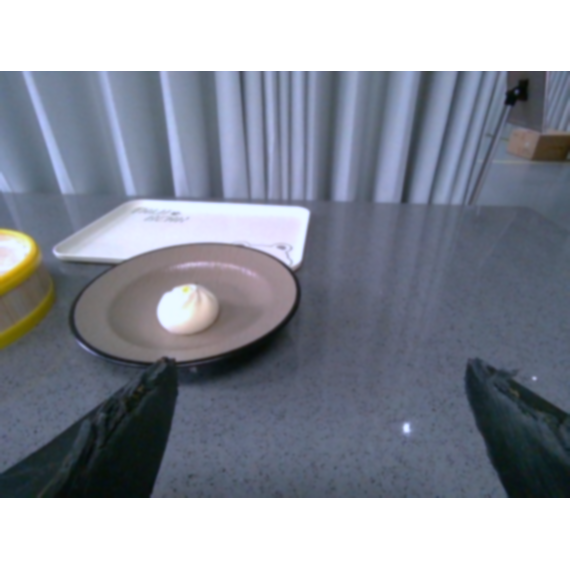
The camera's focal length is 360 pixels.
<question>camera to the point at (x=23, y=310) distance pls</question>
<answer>37.1 cm</answer>
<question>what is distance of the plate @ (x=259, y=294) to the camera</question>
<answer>39.1 cm</answer>
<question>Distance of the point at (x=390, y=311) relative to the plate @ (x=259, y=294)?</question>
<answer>15.4 cm</answer>
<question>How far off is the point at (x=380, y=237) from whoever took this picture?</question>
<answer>60.5 cm</answer>
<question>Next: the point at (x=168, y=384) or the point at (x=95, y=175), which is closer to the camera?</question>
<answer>the point at (x=168, y=384)</answer>
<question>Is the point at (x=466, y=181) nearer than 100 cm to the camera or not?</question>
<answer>yes</answer>
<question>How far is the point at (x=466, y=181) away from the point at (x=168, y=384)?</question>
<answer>81.8 cm</answer>
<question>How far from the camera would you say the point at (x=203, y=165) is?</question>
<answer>77.6 cm</answer>
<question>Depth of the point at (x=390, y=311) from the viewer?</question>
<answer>41.4 cm</answer>
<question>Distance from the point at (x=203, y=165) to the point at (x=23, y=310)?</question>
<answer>50.9 cm</answer>
